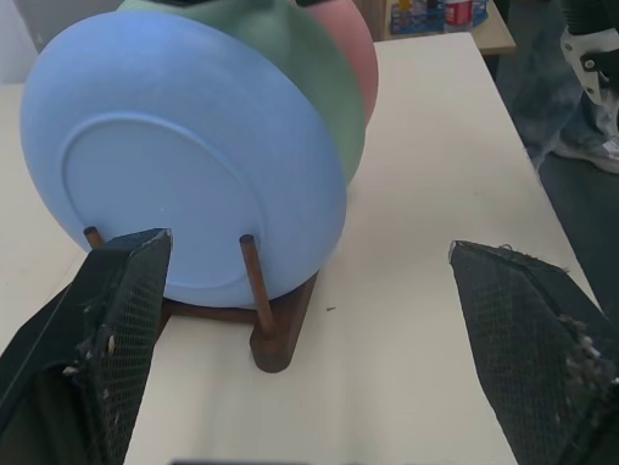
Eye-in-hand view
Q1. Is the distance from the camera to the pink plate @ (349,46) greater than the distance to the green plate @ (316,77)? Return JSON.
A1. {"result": true}

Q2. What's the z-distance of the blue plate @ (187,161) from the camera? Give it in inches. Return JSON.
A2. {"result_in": 7.9}

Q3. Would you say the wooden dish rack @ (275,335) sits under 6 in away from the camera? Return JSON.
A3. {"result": false}

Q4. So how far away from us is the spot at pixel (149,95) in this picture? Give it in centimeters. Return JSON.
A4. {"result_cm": 18.5}

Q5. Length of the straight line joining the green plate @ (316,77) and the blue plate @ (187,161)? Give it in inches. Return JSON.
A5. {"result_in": 3.0}

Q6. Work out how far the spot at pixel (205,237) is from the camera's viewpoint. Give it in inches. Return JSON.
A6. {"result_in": 9.1}

